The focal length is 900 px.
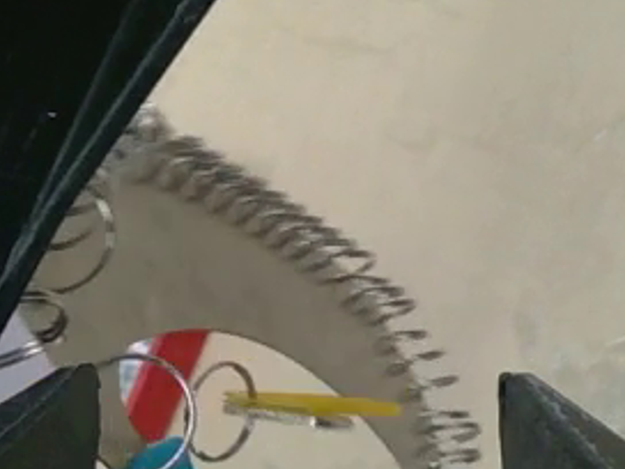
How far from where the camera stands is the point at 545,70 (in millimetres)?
523

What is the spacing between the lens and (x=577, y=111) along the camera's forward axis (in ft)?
1.653

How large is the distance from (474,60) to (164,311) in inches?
16.94

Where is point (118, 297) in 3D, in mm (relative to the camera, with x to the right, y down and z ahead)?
(-33, 11, 156)

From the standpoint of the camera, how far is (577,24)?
1.699ft

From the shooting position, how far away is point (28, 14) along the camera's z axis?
0.356 feet

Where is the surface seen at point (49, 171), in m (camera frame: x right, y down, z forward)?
(-0.035, -0.008, 0.122)

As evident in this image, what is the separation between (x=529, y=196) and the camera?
1.666ft

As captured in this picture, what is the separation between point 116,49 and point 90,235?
0.044 metres

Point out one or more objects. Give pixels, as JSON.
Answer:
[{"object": "small split ring", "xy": [221, 410]}]

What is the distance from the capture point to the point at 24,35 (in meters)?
0.110

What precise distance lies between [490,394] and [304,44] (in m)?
0.289

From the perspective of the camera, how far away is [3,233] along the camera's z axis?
12.5 cm

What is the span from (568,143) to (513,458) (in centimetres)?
39.3

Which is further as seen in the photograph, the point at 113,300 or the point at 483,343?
the point at 483,343

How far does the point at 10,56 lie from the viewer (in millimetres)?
111
